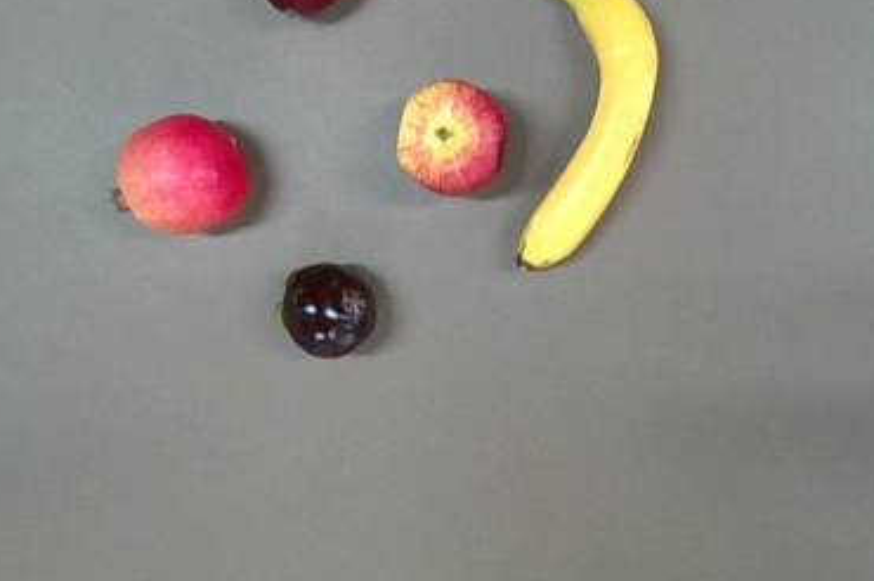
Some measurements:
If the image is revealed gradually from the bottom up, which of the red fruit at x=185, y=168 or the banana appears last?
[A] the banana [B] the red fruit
A
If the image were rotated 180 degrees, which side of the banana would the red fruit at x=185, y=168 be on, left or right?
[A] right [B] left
A
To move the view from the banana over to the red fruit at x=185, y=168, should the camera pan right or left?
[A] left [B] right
A
